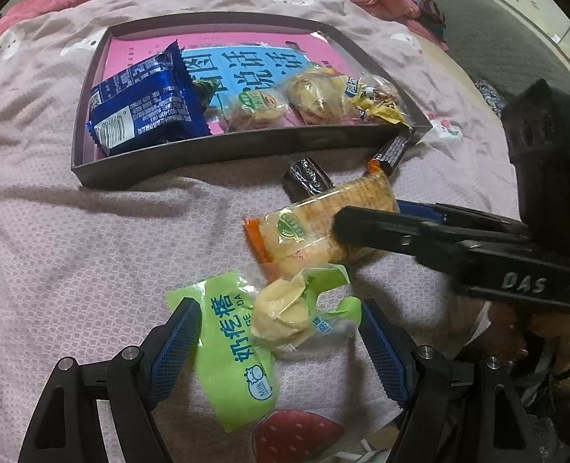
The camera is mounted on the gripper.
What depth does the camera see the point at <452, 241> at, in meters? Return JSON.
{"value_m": 0.086}
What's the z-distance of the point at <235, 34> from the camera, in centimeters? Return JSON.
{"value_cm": 23.4}
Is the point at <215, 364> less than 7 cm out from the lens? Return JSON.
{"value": false}
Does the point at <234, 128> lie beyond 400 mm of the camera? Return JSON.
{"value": false}
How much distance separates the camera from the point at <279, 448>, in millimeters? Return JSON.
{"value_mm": 99}
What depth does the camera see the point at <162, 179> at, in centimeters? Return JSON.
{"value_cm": 12.7}
